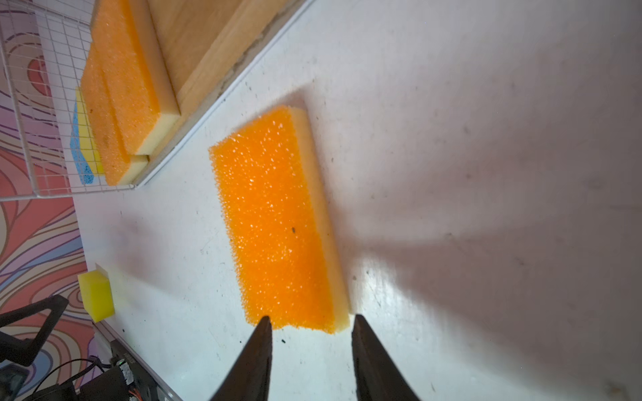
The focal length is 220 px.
Compare the depth of the orange rectangular foam sponge at (264, 160) and the yellow sponge at (94, 283); which is closer to the camera? Tell me briefly.
The orange rectangular foam sponge sits closer.
Measure longest side of the orange rectangular foam sponge at (264, 160). Tell me briefly.
10.9 cm or so.
